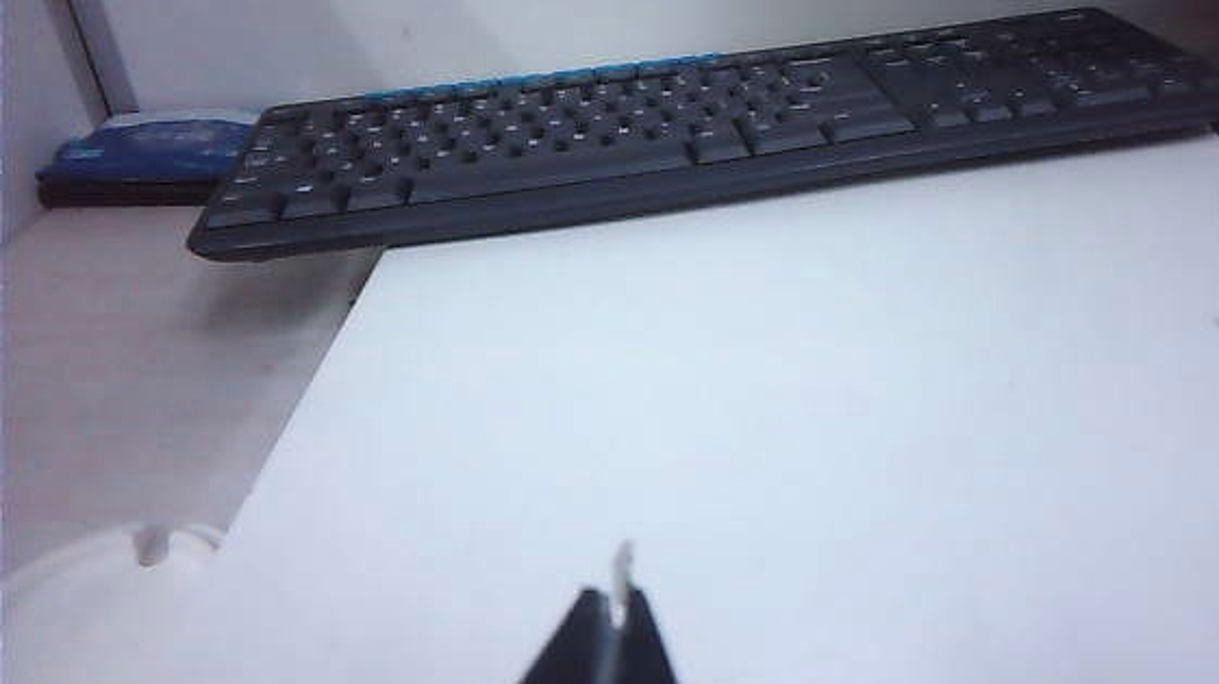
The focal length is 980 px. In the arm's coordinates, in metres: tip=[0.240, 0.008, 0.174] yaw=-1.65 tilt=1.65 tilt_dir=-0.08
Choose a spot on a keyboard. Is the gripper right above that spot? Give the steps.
Keyboard: pixel (718, 120)
Spot straight below the gripper: below the picture
Offset right in the picture ≈ 0.004 m
Offset up in the picture ≈ 0.337 m
Picture right, in the arm's axes = (cos(yaw), sin(yaw)) = (cos(-1.65), sin(-1.65)) = (-0.079, -0.997)
Picture up, in the arm's axes = (-sin(yaw), cos(yaw)) = (0.997, -0.079)
Move = offset right · picture right + offset up · picture up = 0.004 · (-0.079, -0.997) + 0.337 · (0.997, -0.079) = (0.336, -0.031) m
Target = tip + move = (0.240, 0.008) + (0.336, -0.031) = (0.576, -0.023) m
Distance to move = √(0.336² + (-0.031)²) = 0.337 m
Lined up (within 0.02 m)? 0.337 ≥ 0.02, so no
